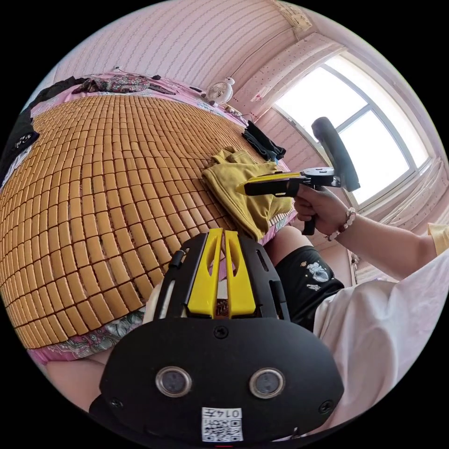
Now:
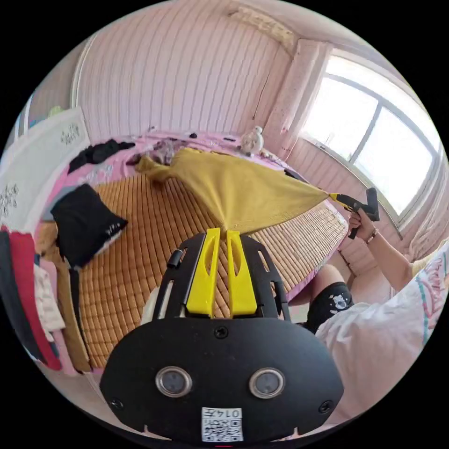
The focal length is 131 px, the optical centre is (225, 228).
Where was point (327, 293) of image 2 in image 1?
[297, 259]
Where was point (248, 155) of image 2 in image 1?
[211, 104]
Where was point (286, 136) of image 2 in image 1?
[258, 103]
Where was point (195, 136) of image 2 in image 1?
[158, 78]
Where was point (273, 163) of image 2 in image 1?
[237, 119]
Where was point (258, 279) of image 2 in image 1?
on the gripper
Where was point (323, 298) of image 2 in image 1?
[293, 266]
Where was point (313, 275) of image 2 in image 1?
[272, 233]
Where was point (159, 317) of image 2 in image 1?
on the gripper
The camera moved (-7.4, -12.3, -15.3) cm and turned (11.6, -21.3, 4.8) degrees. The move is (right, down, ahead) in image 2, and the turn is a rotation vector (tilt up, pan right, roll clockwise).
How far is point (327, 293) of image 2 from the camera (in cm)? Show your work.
Match in image 1: (297, 259)
Lens distortion: too large to triangulate
Depth by eye ≈ 35.3 cm
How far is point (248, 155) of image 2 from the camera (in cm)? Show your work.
Match in image 1: (211, 104)
Lens distortion: too large to triangulate
Depth by eye ≈ 103.4 cm
